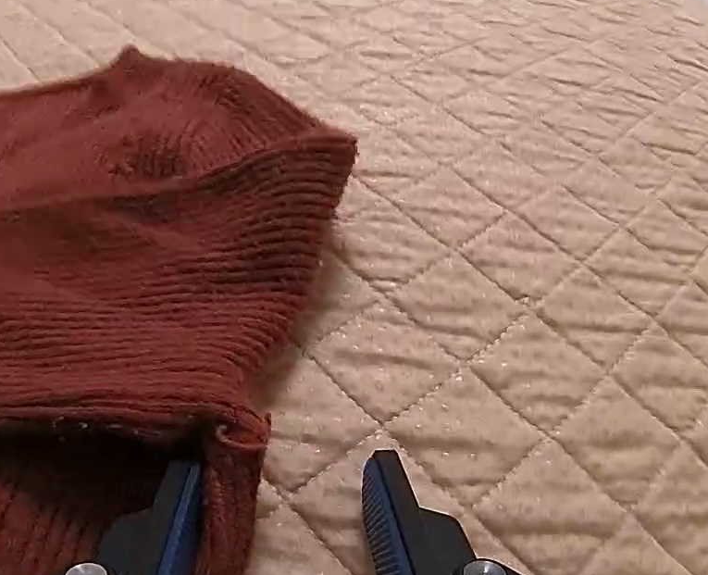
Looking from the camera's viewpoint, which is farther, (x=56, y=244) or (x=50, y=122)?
(x=50, y=122)

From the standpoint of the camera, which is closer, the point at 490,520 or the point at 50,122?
the point at 490,520

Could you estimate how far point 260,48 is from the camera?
0.260 m

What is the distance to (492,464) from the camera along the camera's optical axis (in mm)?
132

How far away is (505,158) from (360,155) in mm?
56

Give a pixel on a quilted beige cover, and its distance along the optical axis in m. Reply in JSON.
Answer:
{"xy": [565, 224], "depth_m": 0.188}

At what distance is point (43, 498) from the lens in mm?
109

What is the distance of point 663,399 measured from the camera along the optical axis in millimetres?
145

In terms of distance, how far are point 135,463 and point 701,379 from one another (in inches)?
6.29

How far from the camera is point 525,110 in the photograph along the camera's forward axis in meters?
0.234

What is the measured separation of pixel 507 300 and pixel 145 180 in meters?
0.120

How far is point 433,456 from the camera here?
13.3 cm

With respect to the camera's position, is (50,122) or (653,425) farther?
(50,122)

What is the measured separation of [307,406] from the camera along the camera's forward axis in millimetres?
140

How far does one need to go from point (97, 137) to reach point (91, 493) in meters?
0.133

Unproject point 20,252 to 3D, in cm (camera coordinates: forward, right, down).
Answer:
(15.5, -10.2, -1.2)

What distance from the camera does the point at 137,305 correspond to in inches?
5.53

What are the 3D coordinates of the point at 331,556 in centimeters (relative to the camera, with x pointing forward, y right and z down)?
(11.6, -0.4, 5.9)
